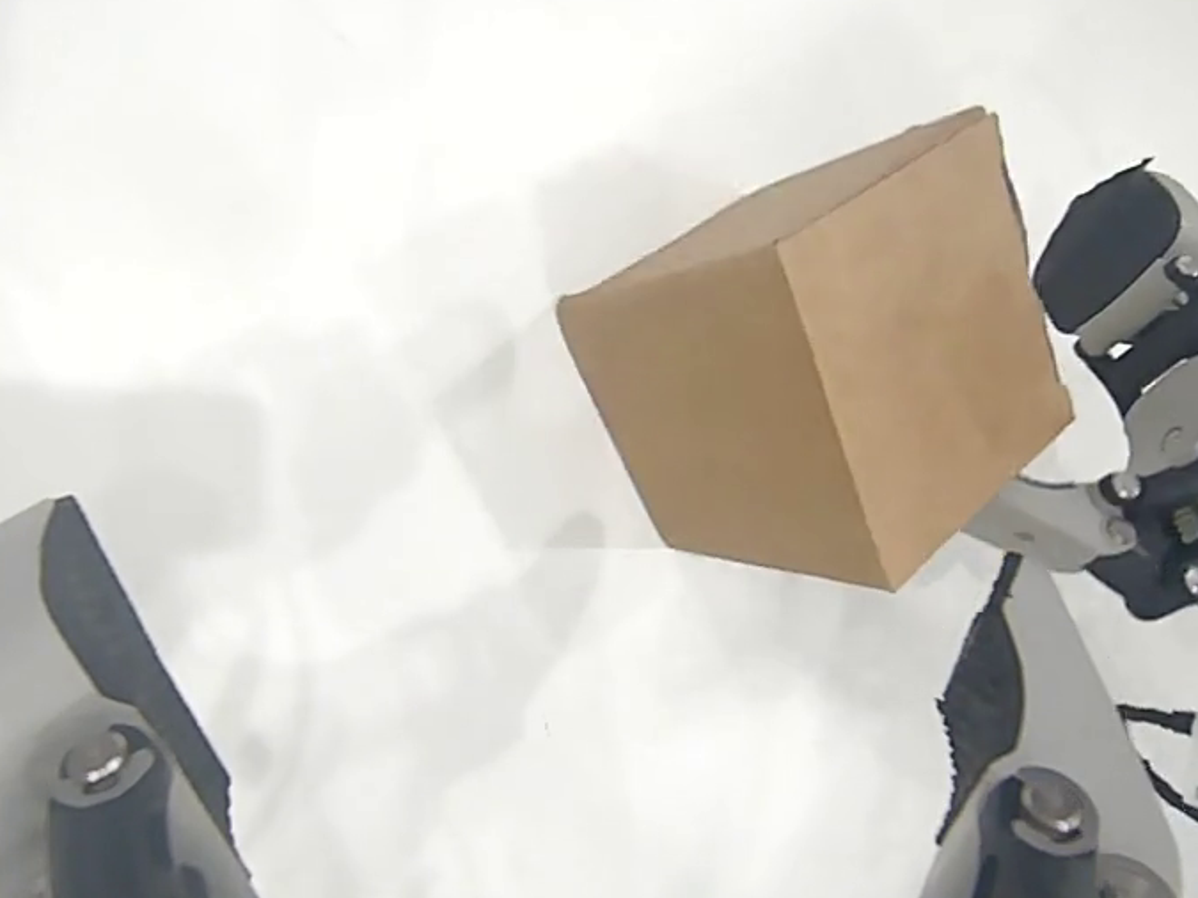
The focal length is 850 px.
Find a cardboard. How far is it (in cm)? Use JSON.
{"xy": [822, 373], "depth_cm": 16.4}
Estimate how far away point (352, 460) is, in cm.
19.8
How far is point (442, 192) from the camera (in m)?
0.20
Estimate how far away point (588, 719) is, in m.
0.24
